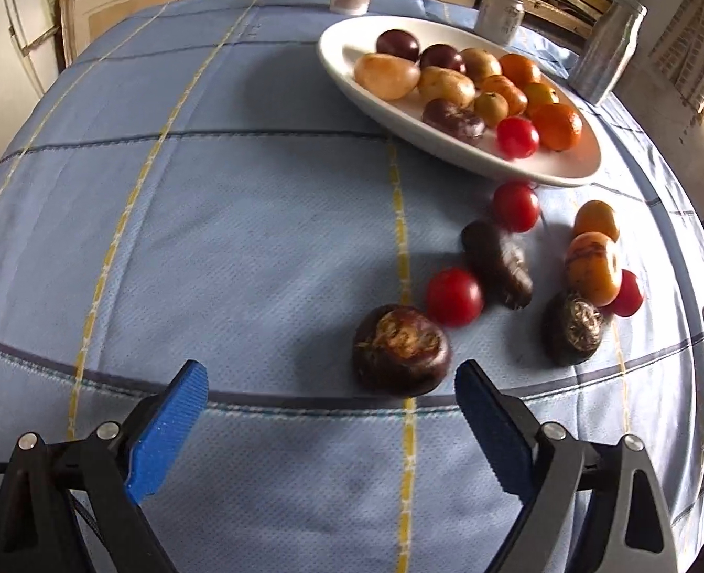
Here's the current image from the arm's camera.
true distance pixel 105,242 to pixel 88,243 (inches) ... 0.5
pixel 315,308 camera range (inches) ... 5.7
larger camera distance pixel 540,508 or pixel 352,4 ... pixel 352,4
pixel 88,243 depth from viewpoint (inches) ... 5.4
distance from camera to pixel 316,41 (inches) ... 10.4
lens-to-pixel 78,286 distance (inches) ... 5.0
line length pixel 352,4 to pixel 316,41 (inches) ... 5.3
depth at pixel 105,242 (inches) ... 5.5
